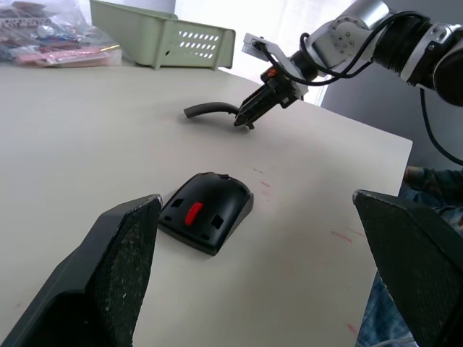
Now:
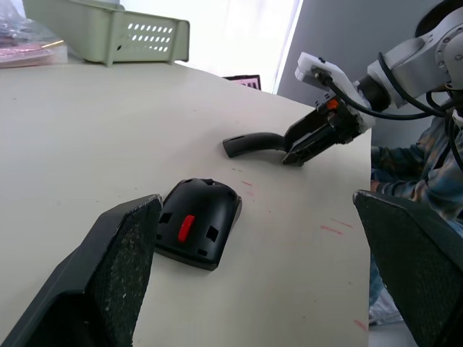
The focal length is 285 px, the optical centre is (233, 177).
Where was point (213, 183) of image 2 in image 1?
[228, 178]
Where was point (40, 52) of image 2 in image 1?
[98, 54]
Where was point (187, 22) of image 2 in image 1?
[233, 30]
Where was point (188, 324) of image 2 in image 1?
[180, 296]
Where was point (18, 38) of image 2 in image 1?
[82, 42]
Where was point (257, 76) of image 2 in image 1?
hidden
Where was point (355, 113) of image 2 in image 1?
moved
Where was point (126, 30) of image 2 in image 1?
[175, 37]
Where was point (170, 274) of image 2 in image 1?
[173, 252]
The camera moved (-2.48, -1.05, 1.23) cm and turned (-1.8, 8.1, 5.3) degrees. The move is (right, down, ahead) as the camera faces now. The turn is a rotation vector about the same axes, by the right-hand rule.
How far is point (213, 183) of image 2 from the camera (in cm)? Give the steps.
Match in image 1: (228, 178)
Lens distortion: small
Corrected for the turn = (228, 178) rotated by (1.8, -8.1, -5.3) degrees = (187, 171)
Disparity in x = 187 - 213 = -26 px
Pixels from centre = 187 - 233 = -46 px
Depth = (focal length × move right - pixels from centre × move ahead) / disparity = (285 × (-2.48) - (-46) × 1.23) / (-26) = (-706.8 - (-56.58)) / (-26) = -650.22 / (-26) = 25.0 cm
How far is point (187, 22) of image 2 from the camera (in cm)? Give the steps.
Match in image 1: (233, 30)
Lens distortion: small
Corrected for the turn = (233, 30) rotated by (1.8, -8.1, -5.3) degrees = (178, 19)
Disparity in x = 178 - 187 = -9 px, too small to triangulate
Estimated depth ≈ 73.3 cm
